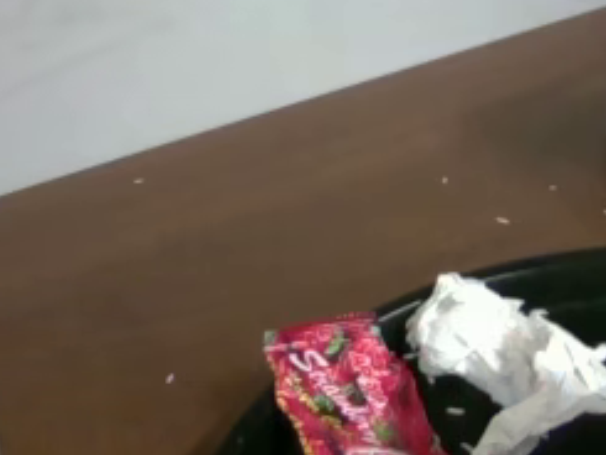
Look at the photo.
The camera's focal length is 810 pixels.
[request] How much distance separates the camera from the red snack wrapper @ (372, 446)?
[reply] Estimated at 317 millimetres.
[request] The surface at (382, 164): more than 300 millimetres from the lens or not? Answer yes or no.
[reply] yes
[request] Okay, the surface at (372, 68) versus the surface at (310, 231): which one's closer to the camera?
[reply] The closer one is the surface at (310, 231).
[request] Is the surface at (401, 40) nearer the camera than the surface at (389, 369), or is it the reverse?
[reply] The surface at (389, 369) is closer.
